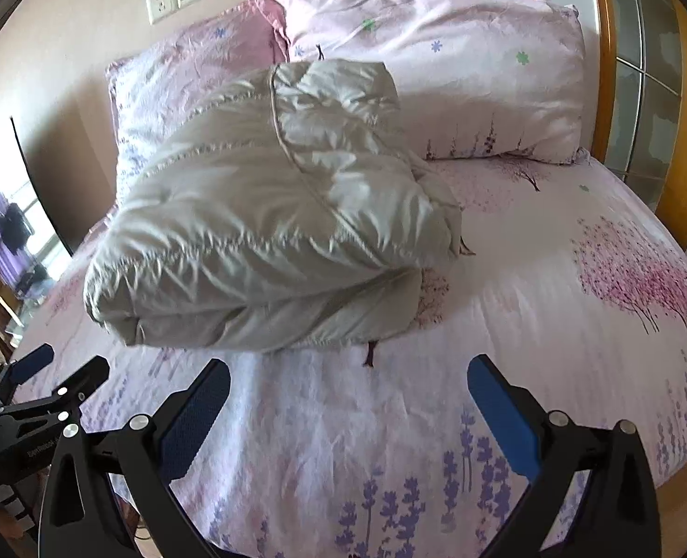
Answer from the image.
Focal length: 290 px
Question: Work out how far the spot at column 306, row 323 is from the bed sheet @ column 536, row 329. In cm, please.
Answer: roughly 17.8 centimetres

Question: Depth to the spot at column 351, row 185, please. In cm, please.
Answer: roughly 14.8 centimetres

